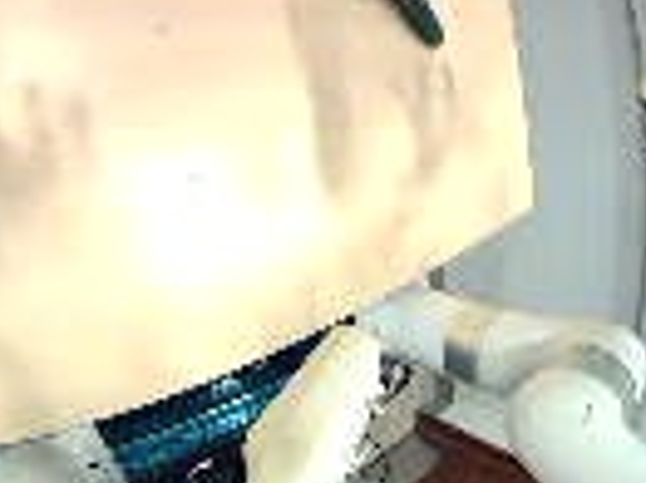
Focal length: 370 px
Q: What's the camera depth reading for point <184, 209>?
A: 11.8 in
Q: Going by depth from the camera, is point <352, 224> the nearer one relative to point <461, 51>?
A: yes
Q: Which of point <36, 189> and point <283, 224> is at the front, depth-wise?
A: point <36, 189>
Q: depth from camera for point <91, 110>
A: 9.5 in
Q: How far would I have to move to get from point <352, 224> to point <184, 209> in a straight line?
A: 7.0 in
